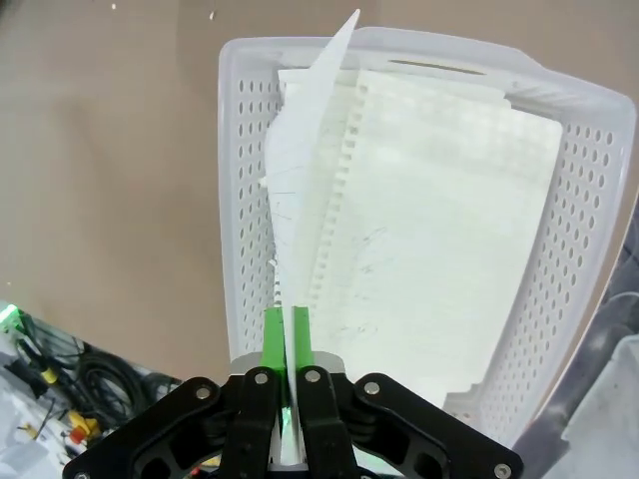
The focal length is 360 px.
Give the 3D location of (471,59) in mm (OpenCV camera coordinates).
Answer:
(70, -87, 141)

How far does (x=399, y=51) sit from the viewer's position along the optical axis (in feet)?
0.48

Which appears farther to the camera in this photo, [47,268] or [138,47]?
[47,268]

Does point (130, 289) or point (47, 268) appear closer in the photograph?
point (130, 289)

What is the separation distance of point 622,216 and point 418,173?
169 millimetres

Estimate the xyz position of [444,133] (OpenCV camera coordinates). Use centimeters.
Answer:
(7.9, -7.3, 21.4)

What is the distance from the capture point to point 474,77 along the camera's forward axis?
172mm

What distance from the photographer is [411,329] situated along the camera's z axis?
0.27m

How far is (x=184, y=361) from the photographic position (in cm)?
35.2

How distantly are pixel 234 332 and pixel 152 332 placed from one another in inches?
7.01

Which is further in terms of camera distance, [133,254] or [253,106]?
[133,254]

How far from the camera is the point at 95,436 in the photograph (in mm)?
707

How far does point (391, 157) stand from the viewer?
0.23m

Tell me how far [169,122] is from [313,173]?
12.6cm

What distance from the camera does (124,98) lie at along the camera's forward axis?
253 millimetres

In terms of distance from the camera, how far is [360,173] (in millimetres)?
233

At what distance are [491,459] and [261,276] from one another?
0.654 ft

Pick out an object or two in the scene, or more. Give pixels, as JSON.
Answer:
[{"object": "smooth sheet", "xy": [305, 170]}]
